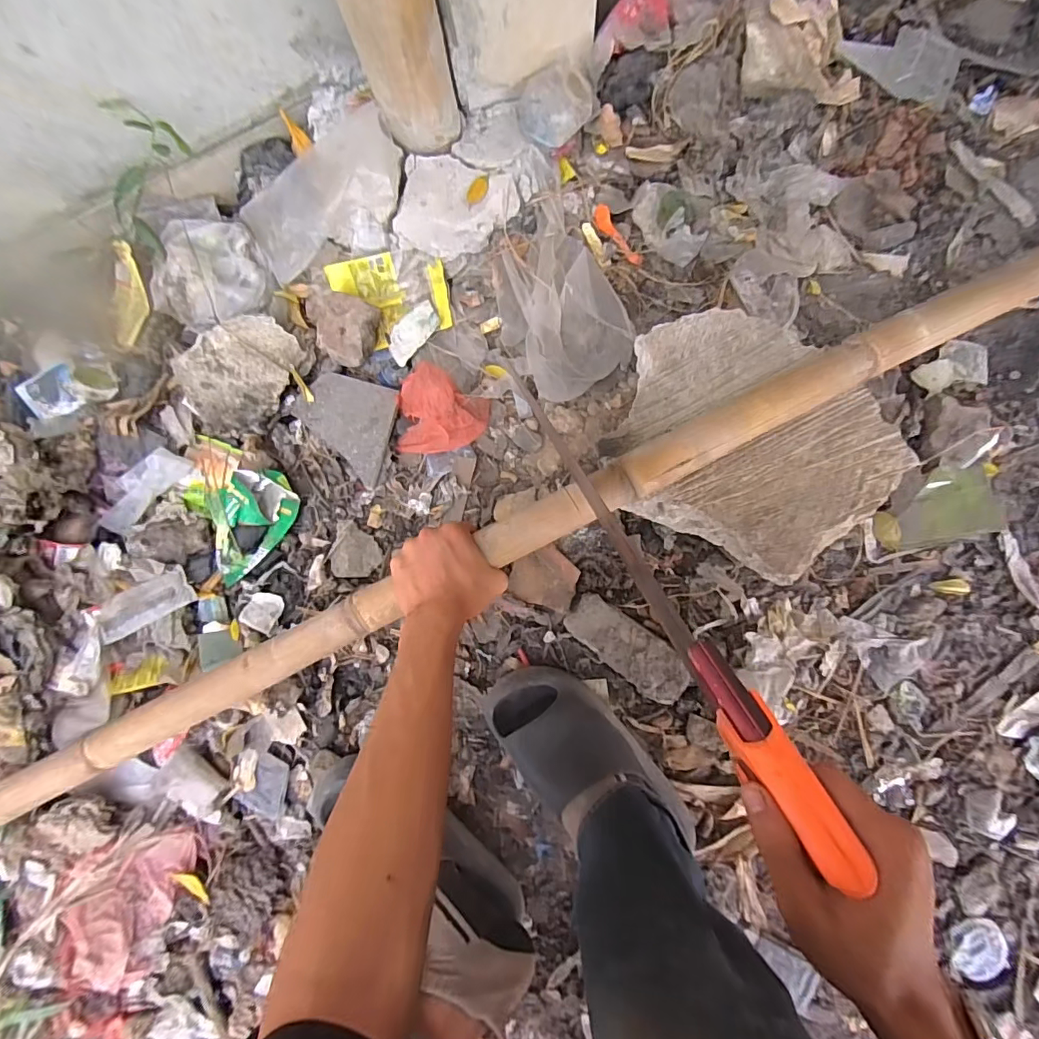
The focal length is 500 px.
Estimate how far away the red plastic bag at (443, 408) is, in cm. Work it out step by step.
Opposite edges: (429, 361), (429, 455)
Actual span ≈ 11.9 cm
Span in pixels = 455 - 361 = 94 px
Distance = focal length × actual span / span in pixels = 500 × 11.9 / 94 = 63.3 cm
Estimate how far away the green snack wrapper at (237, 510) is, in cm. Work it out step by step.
Opposite edges: (199, 435), (258, 566)
Actual span ≈ 19.5 cm
Span in pixels = √((258 - 199)² + (566 - 435)²) = 144 px
Distance = focal length × actual span / span in pixels = 500 × 19.5 / 144 = 67.7 cm
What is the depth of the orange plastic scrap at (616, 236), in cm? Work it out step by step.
Opposite edges: (595, 205), (636, 266)
Actual span ≈ 9.3 cm
Span in pixels = √((636 - 595)² + (266 - 205)²) = 73 px
Distance = focal length × actual span / span in pixels = 500 × 9.3 / 73 = 63.7 cm
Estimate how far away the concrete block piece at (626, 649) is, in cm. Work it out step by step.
Opposite edges: (576, 603), (683, 693)
Actual span ≈ 16.3 cm
Span in pixels = √((683 - 576)² + (693 - 603)²) = 140 px
Distance = focal length × actual span / span in pixels = 500 × 16.3 / 140 = 58.2 cm
